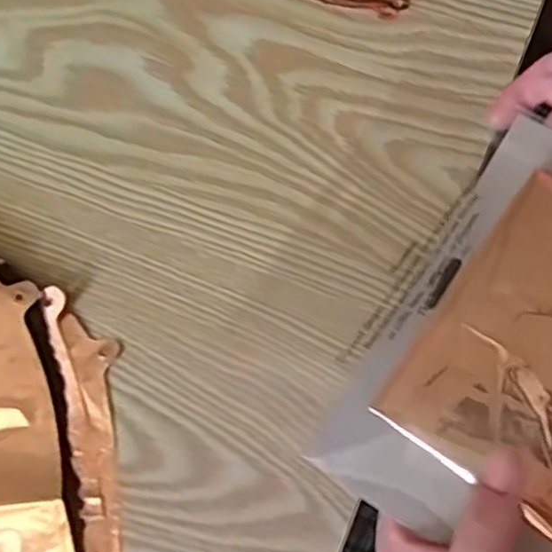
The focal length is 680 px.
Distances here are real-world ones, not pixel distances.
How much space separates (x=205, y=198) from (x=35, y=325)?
10.2 cm

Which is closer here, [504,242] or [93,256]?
[504,242]

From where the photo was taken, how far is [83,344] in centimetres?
37.2

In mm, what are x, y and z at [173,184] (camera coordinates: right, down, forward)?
(-51, -50, 377)

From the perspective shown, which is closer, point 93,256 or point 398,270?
point 398,270

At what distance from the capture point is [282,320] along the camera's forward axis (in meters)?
0.350

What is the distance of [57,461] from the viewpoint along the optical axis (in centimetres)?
35.9

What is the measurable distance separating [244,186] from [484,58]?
0.147 m

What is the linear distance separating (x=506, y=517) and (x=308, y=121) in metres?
0.218

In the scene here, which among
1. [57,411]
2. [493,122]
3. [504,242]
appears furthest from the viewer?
[57,411]

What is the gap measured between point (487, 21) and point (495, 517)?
0.254 meters

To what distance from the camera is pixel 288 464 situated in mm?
335

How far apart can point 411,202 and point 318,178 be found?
51mm

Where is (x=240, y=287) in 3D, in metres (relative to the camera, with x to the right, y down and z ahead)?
(-0.015, 0.004, 0.358)

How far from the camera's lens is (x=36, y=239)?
1.276 feet

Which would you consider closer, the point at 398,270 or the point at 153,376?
the point at 398,270

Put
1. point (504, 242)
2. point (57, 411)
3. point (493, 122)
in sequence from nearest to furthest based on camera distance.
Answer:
1. point (504, 242)
2. point (493, 122)
3. point (57, 411)

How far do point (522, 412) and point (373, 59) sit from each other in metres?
0.202

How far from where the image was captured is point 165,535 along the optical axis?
346mm

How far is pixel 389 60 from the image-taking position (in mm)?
361

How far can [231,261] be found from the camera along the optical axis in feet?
1.187

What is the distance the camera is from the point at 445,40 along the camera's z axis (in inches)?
14.00

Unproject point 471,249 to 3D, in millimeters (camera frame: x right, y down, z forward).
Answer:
(92, -12, 307)
